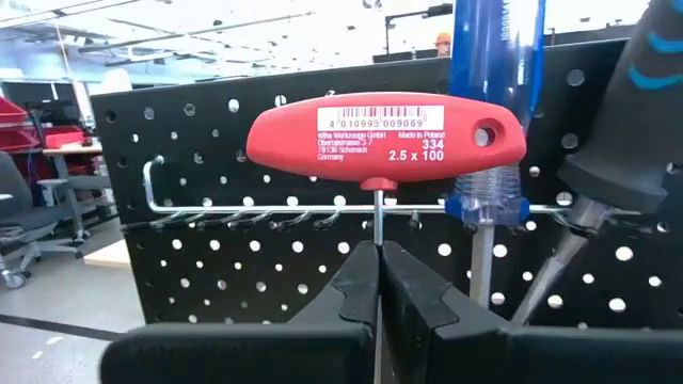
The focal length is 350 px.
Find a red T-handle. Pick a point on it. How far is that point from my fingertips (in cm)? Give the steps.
Where the fingertips would meet: pixel (376, 252), depth ≈ 10.9 cm
Red T-handle: pixel (384, 132), depth ≈ 9.0 cm
Forward = object depth - fingertip depth = 9.0 - 10.9 = -1.9 cm
Right of the fingertips ≈ 0.0 cm
Down from the fingertips ≈ -3.4 cm
Distance = √(forward² + right² + down²) = √((-1.9)² + 0.0² + (-3.4)²) = 3.9 cm
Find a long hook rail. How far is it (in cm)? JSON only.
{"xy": [247, 208], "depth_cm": 18.2}
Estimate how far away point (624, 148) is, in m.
0.115
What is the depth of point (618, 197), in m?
0.118
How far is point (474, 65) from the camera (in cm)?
11.5
